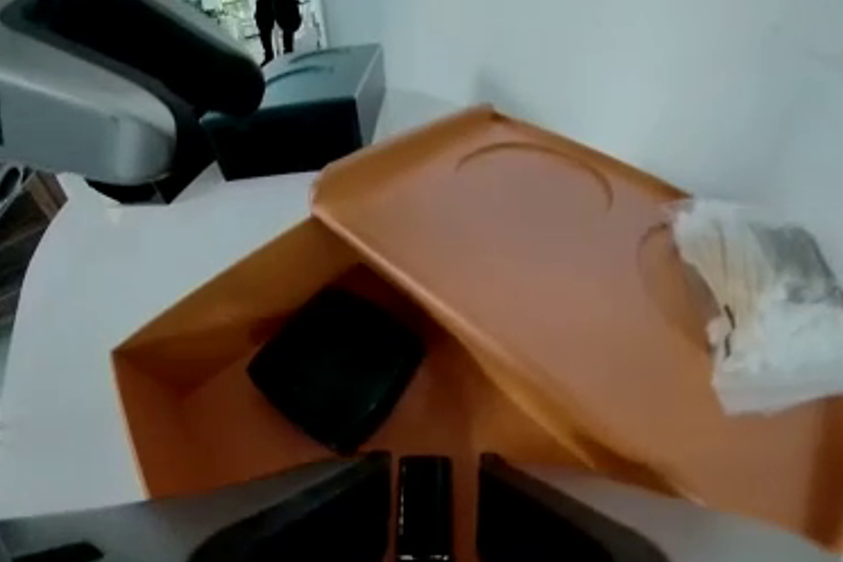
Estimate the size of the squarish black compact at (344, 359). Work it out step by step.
Actual size ≈ 6.8 cm
Opposite edges: (290, 422), (386, 311)
Size in the image = sqrt((386 - 290)^2 + (422 - 311)^2) = 147 px
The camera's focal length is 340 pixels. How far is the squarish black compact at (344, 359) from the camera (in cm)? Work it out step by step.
Distance = focal length * actual size / size in the image = 340 * 6.8 / 147 = 15.7 cm
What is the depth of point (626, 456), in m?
0.085
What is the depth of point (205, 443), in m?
0.145
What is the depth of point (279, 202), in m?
0.282
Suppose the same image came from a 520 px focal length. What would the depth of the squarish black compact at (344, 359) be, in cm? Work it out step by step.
Distance = focal length * actual size / size in the image = 520 * 6.8 / 147 = 24.1 cm
